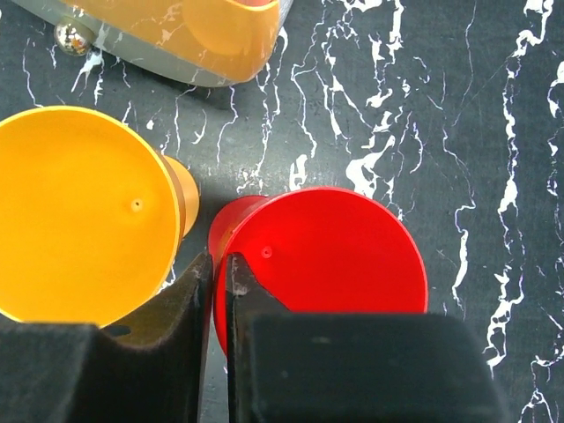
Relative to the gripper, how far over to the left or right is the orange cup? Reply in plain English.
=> Measured sideways from the fingers, the position of the orange cup is 3.0 inches left.
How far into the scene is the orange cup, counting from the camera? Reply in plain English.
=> The scene depth at the orange cup is 7.9 inches.
